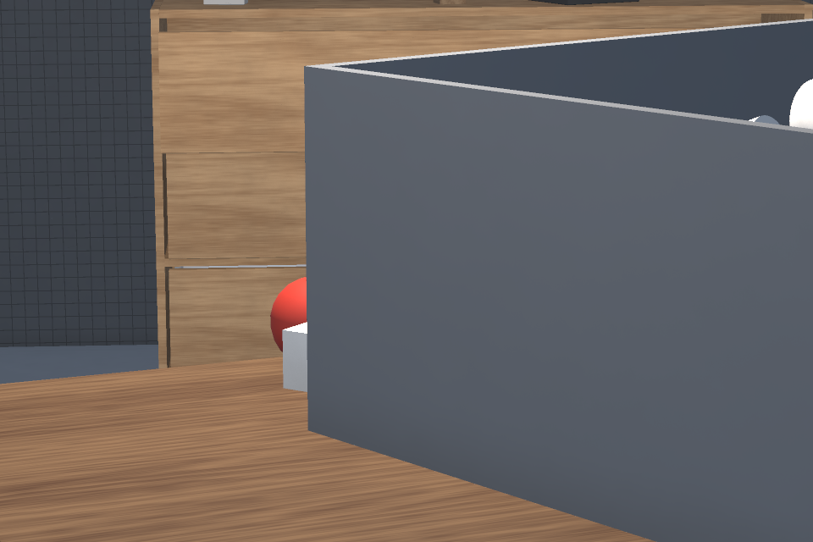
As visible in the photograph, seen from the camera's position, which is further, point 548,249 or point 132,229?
point 132,229

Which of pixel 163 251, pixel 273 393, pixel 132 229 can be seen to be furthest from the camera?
pixel 132 229

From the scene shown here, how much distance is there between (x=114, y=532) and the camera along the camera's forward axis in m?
1.208

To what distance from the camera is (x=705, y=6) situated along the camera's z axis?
9.699ft

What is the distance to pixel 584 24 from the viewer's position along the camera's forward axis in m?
3.207

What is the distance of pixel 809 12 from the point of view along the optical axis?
9.730ft

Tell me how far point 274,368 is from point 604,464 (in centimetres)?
39.6

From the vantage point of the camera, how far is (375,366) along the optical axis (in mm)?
1346

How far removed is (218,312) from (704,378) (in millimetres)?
1871

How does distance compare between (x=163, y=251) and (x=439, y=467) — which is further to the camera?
(x=163, y=251)

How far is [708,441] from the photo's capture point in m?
1.154

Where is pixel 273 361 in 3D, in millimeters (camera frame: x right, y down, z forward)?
(-90, 61, 1579)

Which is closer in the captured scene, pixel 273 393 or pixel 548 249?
pixel 548 249

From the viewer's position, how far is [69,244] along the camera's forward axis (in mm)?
4589

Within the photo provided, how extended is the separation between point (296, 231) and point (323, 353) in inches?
62.59

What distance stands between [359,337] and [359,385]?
0.095 ft

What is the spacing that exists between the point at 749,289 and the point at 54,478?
1.376 ft

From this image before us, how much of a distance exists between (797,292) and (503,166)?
20.6 cm

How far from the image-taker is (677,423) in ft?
3.833

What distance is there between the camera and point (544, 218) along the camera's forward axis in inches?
48.15

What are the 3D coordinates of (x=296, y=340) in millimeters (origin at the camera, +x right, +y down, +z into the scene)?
(-70, 44, 1493)

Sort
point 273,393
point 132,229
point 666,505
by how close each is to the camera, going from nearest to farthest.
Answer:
point 666,505 → point 273,393 → point 132,229

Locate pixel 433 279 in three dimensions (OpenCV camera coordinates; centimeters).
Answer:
(1.5, 0.5, 129.8)
